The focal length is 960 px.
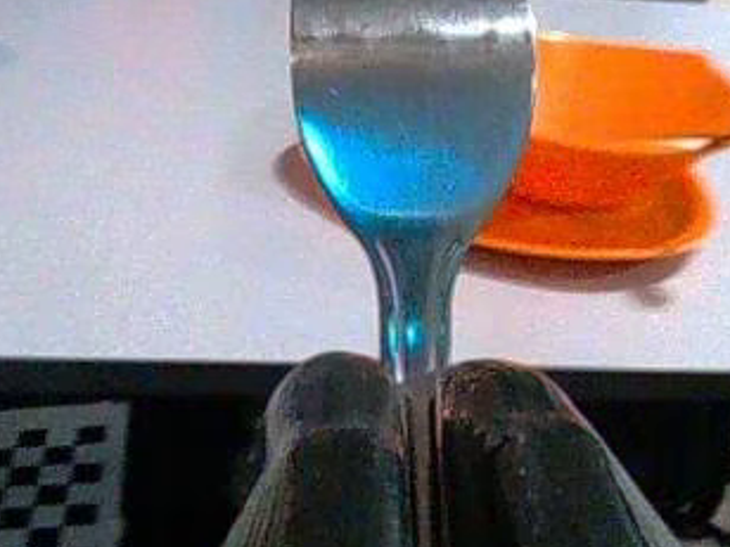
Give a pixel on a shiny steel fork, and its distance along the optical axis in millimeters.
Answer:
[406,98], 120 millimeters

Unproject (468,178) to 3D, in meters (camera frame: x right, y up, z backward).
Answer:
(0.013, 0.011, -0.121)

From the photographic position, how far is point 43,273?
0.388 metres

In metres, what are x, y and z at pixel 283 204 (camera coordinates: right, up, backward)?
(-0.039, 0.032, -0.463)

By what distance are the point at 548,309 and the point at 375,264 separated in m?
0.290

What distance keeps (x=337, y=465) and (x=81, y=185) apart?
41.9cm

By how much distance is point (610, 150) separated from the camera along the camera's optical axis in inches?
17.02

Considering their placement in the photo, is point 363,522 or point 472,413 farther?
point 472,413

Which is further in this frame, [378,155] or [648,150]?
[648,150]

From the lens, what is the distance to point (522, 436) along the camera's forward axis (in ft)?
0.248

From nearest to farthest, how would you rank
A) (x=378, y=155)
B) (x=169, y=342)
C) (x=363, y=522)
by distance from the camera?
(x=363, y=522) → (x=378, y=155) → (x=169, y=342)

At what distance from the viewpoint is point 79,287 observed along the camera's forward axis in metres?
0.381

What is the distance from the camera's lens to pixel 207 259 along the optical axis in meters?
0.409

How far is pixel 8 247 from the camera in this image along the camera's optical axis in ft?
1.332

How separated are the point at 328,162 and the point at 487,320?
0.902ft

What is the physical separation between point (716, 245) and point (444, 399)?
0.403 meters

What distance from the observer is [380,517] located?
64 millimetres

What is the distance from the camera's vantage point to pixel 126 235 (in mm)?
423
